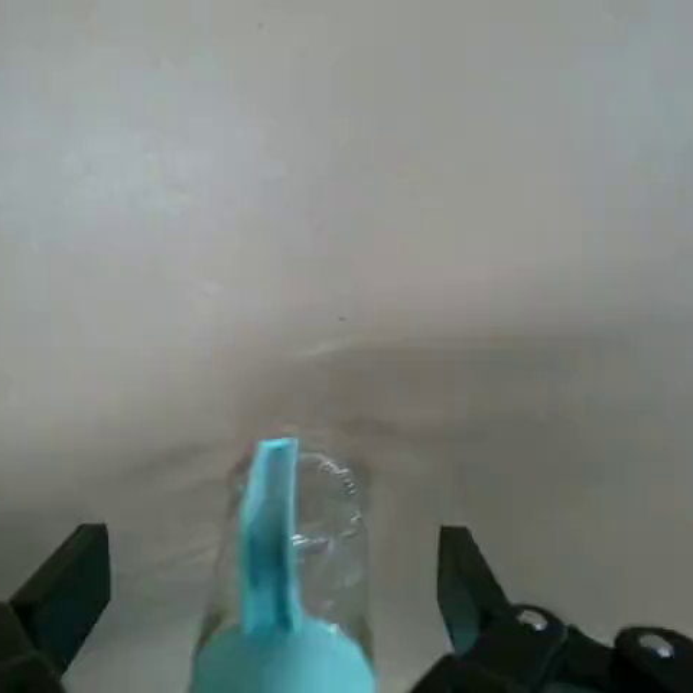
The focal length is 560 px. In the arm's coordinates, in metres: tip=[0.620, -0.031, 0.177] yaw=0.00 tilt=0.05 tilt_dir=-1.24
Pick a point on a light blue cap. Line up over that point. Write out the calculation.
Light blue cap: pixel (280, 650)
Spot straight below the gripper: (292, 386)
Offset right in the image ≈ 0.000 m
Offset up in the image ≈ -0.040 m
Image right, in the arm's axes = (cos(yaw), sin(yaw)) = (cos(0.00), sin(0.00)) = (1.000, 0.000)
Image up, in the arm's axes = (-sin(yaw), cos(yaw)) = (0.000, 1.000)
Move = offset right * image right + offset up * image up = 0.000 * (1.000, 0.000) + (-0.040) * (0.000, 1.000) = (0.000, -0.040) m
Goal = tip + move = (0.620, -0.031) + (0.000, -0.040) = (0.620, -0.071) m
Distance to move = sqrt(0.000^2 + (-0.040)^2) = 0.040 m
Lined up before the move (within 0.02 m)? 0.040 >= 0.02, so no
